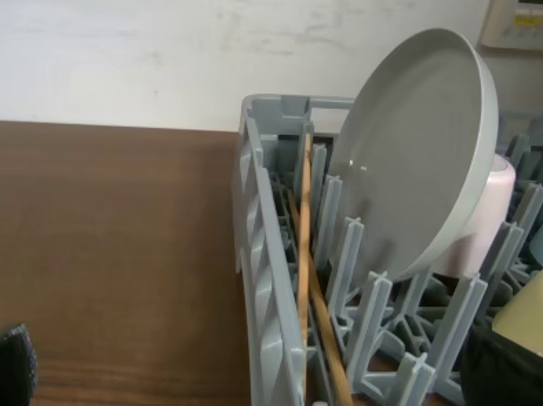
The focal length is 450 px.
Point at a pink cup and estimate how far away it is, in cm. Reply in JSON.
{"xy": [492, 214], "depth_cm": 32.1}
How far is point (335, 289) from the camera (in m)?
0.309
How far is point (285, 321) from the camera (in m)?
0.196
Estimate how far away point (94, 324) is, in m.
0.315
